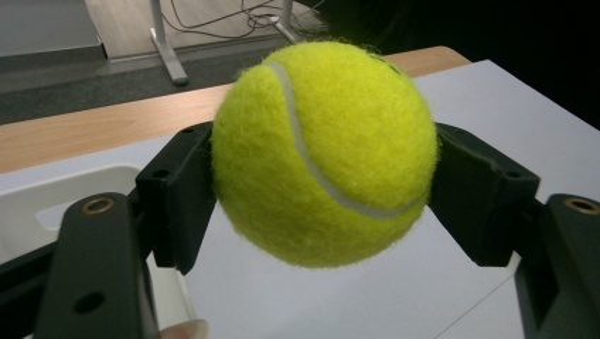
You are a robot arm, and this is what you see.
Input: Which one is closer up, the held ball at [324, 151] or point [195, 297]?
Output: held ball at [324, 151]
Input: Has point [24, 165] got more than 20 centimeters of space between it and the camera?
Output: yes
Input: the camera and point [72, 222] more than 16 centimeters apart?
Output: no
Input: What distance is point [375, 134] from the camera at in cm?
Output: 7
